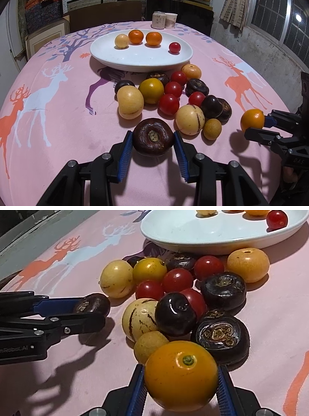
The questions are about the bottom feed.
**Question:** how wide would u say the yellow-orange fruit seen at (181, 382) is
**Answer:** 35 millimetres

